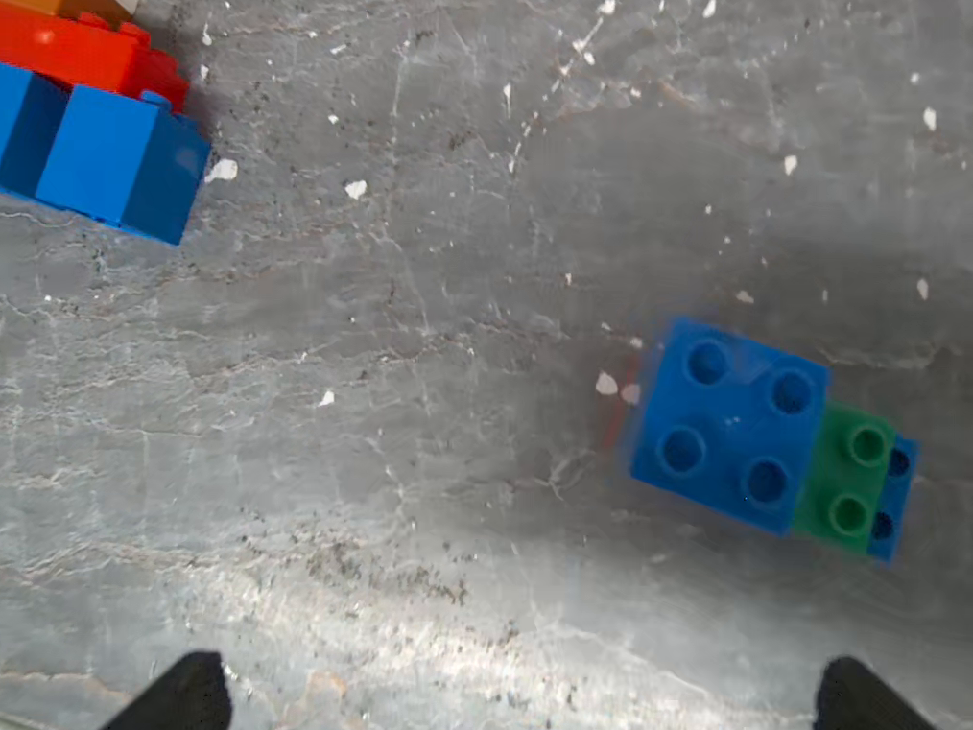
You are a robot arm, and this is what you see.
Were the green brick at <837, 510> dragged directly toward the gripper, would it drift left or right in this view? left
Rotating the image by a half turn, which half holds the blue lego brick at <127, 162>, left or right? right
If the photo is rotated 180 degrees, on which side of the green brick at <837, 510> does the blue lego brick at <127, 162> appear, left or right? right
